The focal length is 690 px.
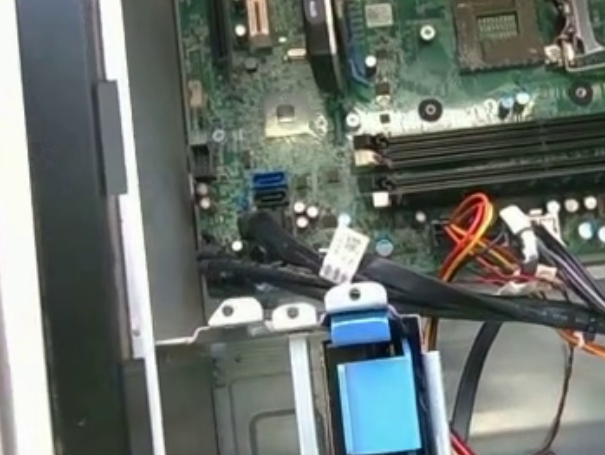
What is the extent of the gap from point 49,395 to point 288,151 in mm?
192

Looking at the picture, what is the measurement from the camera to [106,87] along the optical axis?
197mm

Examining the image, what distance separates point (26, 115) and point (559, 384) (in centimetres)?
26.8

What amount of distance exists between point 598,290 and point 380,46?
0.536 feet

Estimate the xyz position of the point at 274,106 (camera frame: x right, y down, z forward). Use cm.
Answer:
(-1.3, -5.9, 35.0)

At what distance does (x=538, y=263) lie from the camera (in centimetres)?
28.1

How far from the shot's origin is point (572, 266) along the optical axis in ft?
0.90

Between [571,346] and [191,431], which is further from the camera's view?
[571,346]

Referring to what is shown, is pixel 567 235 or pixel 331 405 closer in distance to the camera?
pixel 331 405

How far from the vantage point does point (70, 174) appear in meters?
0.19

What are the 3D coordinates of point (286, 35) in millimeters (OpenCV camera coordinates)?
(-7, -95, 354)

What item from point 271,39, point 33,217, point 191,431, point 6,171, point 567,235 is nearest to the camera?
point 33,217

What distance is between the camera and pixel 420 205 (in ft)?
1.07

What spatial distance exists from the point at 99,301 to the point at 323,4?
6.22 inches

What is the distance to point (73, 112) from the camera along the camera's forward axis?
0.630 ft

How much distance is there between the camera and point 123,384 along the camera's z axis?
0.18 m

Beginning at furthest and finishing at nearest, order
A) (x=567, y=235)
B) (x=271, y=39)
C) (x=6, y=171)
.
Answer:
(x=6, y=171) > (x=271, y=39) > (x=567, y=235)

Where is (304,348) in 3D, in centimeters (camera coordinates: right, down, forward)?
(0.1, 3.4, 19.5)

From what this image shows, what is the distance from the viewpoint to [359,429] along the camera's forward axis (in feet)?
0.62

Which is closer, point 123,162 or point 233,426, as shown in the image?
point 123,162

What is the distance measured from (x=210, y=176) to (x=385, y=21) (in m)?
0.12

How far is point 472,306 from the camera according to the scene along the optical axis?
0.27 m

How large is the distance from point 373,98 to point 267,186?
0.226ft
